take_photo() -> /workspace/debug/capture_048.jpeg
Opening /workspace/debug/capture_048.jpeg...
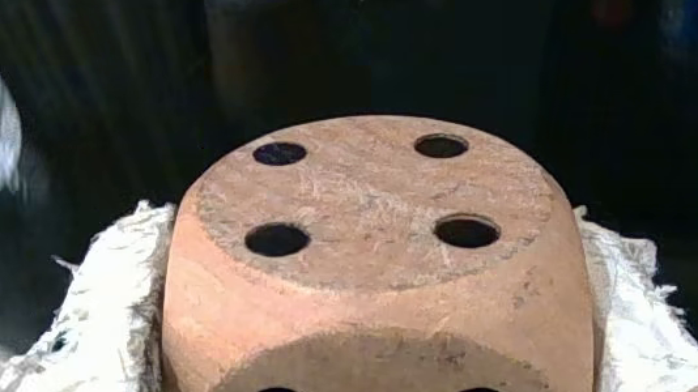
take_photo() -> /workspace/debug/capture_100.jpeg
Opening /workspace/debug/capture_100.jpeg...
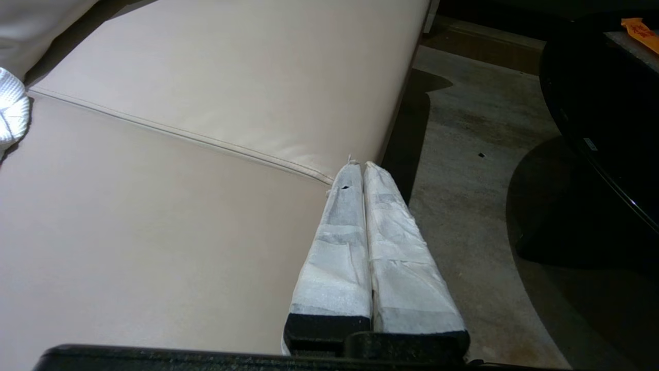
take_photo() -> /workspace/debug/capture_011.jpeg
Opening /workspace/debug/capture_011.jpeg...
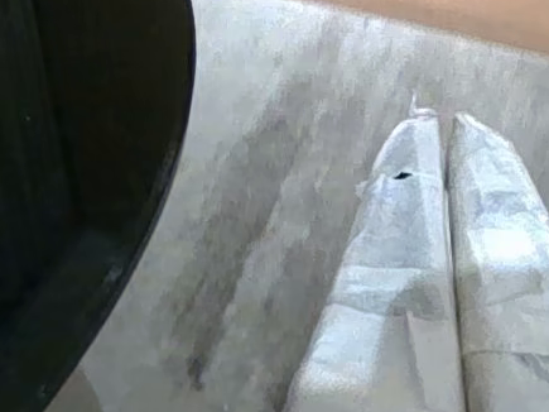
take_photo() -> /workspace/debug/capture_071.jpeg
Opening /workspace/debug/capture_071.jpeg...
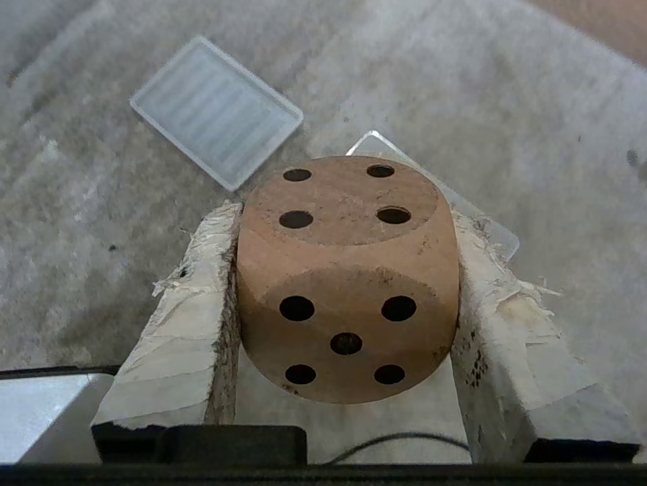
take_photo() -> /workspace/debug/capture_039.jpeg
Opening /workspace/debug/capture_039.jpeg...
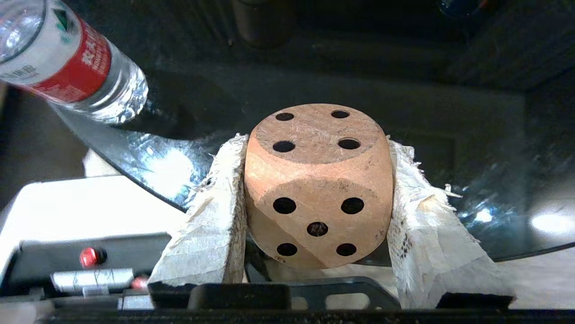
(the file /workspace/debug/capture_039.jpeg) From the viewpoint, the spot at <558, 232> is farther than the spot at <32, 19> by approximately 0.072 m.
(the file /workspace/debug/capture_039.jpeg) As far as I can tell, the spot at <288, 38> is 0.285 m from the camera.
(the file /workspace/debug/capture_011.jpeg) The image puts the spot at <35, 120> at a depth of 0.465 m.
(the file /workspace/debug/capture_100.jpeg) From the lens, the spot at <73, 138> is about 0.398 m away.
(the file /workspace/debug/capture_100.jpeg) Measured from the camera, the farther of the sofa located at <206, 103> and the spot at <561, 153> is the spot at <561, 153>.
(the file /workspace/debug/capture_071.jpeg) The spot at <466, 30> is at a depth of 0.762 m.
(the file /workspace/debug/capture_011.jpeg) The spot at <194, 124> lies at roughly 1.099 m from the camera.
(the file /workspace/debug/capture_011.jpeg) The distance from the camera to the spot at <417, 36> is 1.259 m.
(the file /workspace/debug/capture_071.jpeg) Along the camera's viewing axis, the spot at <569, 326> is 0.629 m out.
